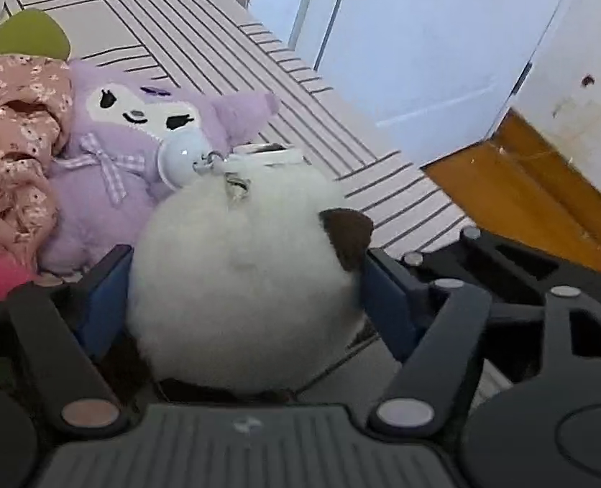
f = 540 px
What distance separates the white round plush near <245, 286> from the striped table near <166, 6>? (Unit: centimetres) Answer in JSON.
Answer:
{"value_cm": 26.1}
From the camera, how far is the white round plush near <245, 286>? (Unit: centimetres) Answer in JSON.
Answer:
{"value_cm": 14.1}
So how far away from us is pixel <387, 130> in this picture? (Unit: centimetres) Answer in JSON.
Answer:
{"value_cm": 104.8}
Which is nearer to the camera, would you say: pixel <346, 136> or pixel <556, 179>? Answer in JSON.
Answer:
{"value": "pixel <346, 136>"}
How much more remote from the camera is pixel <34, 44> than pixel <281, 292>? (Unit: centimetres) Answer in JSON.
Answer:
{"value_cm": 7.2}
If I'm looking through this camera, how far away is the striped table near <166, 6>? (Unit: centimetres) Answer in JSON.
Answer:
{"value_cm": 32.6}
Is pixel <130, 190> farther from the camera than pixel <502, 185>, or is it the other way around? Answer in JSON.
Answer:
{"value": "pixel <502, 185>"}
